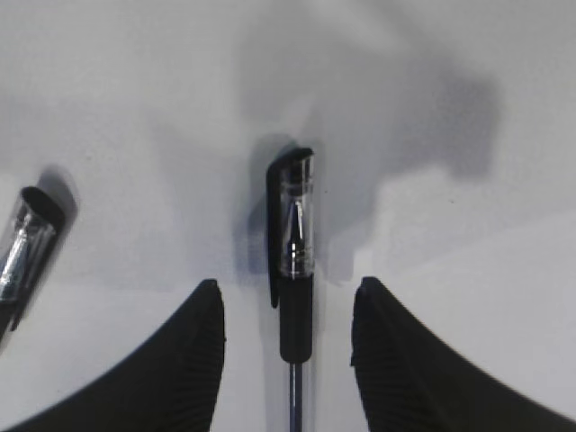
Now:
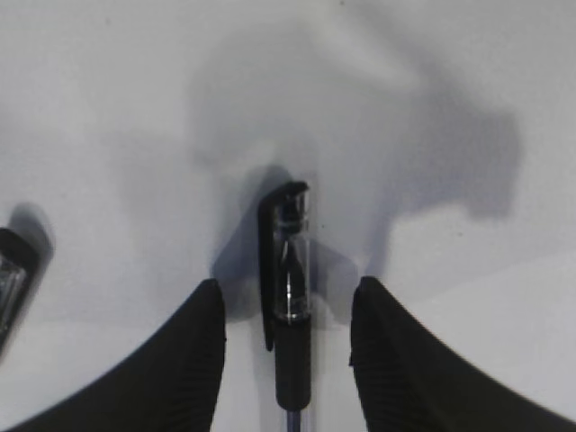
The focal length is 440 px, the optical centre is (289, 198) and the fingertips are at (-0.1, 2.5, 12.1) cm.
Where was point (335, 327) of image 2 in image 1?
[336, 282]
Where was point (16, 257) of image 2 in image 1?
[45, 215]
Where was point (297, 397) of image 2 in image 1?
[299, 351]
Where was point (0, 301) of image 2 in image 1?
[29, 255]
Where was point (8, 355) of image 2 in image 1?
[32, 311]
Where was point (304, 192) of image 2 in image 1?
[310, 156]
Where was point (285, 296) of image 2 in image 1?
[290, 255]
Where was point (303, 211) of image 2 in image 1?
[308, 175]
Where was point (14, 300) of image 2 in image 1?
[41, 256]
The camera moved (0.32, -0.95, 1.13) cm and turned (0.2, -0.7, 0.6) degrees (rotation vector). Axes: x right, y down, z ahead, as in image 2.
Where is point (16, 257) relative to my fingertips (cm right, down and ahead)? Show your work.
Match in image 1: (45, 215)
Lens distortion: small
Corrected for the turn = (45, 215) rotated by (-0.2, 0.7, -0.6) degrees = (52, 219)
Disparity in y = 219 - 257 = -38 px
Pixels from centre = 219 - 198 = 21 px
Depth = (focal length × move down - pixels from centre × move ahead) / disparity = (440 × (-0.95) - 21 × 1.13) / (-38) = (-418 - 23.73) / (-38) = -441.73 / (-38) = 11.6 cm
Right of the camera = (x - centre x) × depth / focal length = (16 - 289) × 11.6 / 440 = -7.2 cm
Down from the camera = (y - centre y) × depth / focal length = (257 - 198) × 11.6 / 440 = 1.6 cm
Offset = (right, down, depth) - fingertips = (-7.2, 1.6, 11.6) - (-0.1, 2.5, 12.1) = (-7.1, -0.9, -0.5) cm
Would the fingertips close on that exact spot? no
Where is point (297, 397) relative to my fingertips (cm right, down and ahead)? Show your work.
Match in image 1: (299, 351)
Lens distortion: small
Corrected for the turn = (299, 351) rotated by (-0.2, 0.7, -0.6) degrees = (306, 353)
Disparity in y = 353 - 397 = -44 px
Pixels from centre = 353 - 198 = 155 px
Depth = (focal length × move down - pixels from centre × move ahead) / disparity = (440 × (-0.95) - 155 × 1.13) / (-44) = (-418 - 175.15) / (-44) = -593.15 / (-44) = 13.5 cm
Right of the camera = (x - centre x) × depth / focal length = (297 - 289) × 13.5 / 440 = 0.2 cm
Down from the camera = (y - centre y) × depth / focal length = (397 - 198) × 13.5 / 440 = 6.1 cm
Offset = (right, down, depth) - fingertips = (0.2, 6.1, 13.5) - (-0.1, 2.5, 12.1) = (0.3, 3.6, 1.4) cm
Would the fingertips close on that exact spot? no
